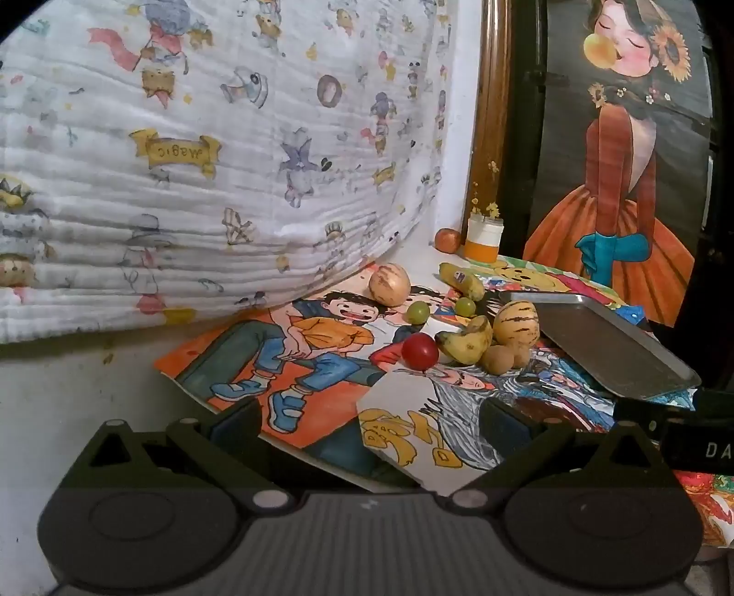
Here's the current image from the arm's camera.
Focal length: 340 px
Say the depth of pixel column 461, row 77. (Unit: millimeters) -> It's 678 millimeters away.
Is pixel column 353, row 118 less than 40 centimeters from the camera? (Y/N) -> Y
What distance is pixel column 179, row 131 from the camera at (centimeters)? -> It's roughly 16.9 centimeters from the lens.
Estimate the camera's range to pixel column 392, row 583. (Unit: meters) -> Depth: 0.038 meters.
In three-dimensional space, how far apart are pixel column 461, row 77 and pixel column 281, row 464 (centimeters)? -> My estimate is 89.7 centimeters.
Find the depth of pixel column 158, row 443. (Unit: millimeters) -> It's roughly 72 millimeters from the lens.
